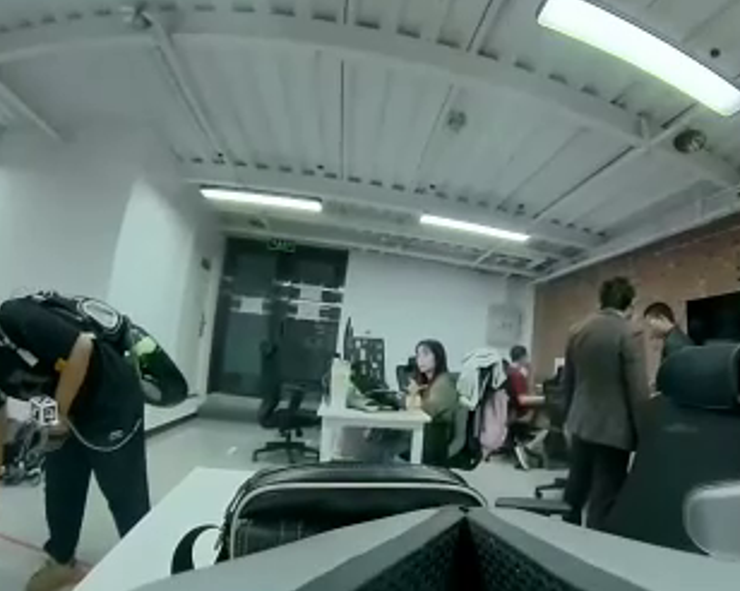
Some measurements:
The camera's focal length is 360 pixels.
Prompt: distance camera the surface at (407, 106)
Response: 257 centimeters, roughly.

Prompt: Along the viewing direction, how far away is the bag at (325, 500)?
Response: Its depth is about 30 centimeters.

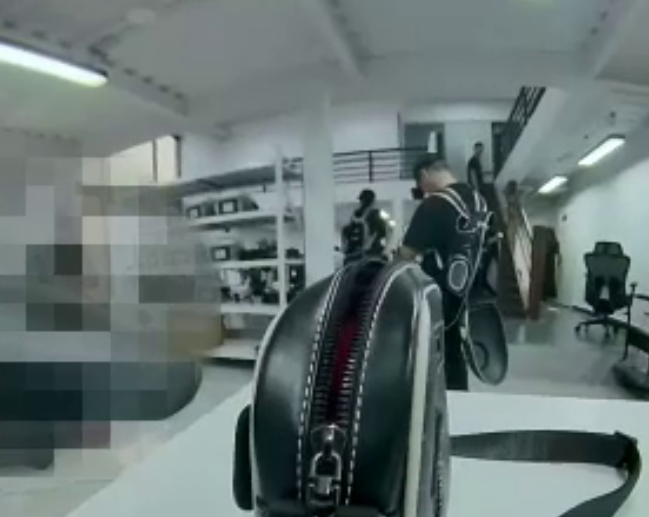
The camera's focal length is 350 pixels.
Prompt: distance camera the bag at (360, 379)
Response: 11 centimeters, roughly.

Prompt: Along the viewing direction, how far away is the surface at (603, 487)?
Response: Its depth is about 26 centimeters.

